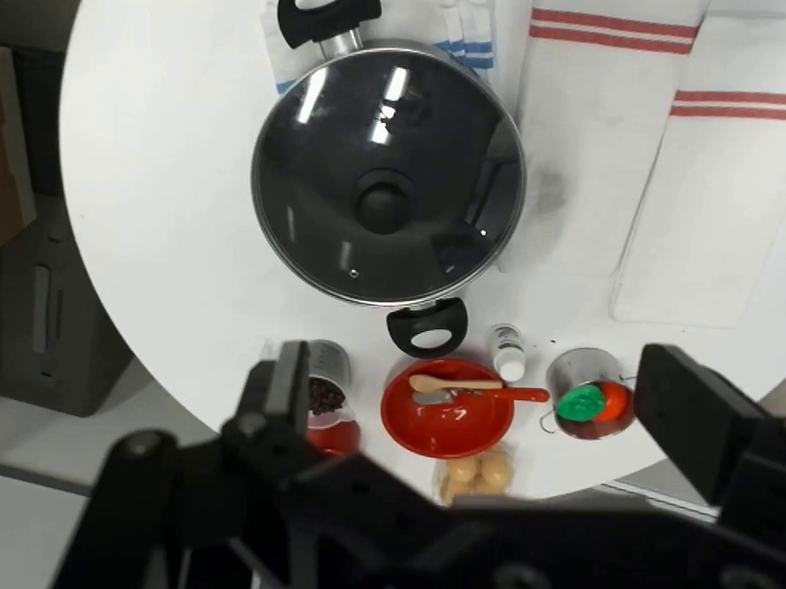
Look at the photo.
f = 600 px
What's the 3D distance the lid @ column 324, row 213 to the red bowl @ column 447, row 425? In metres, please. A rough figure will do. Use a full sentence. A straight line from the lid @ column 324, row 213 to the red bowl @ column 447, row 425 would be 0.38 m long.
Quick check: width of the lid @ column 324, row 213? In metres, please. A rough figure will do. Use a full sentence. In reality, the lid @ column 324, row 213 is 0.24 m wide.
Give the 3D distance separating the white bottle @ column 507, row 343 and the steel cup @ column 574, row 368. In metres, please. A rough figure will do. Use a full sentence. The white bottle @ column 507, row 343 and the steel cup @ column 574, row 368 are 0.09 m apart.
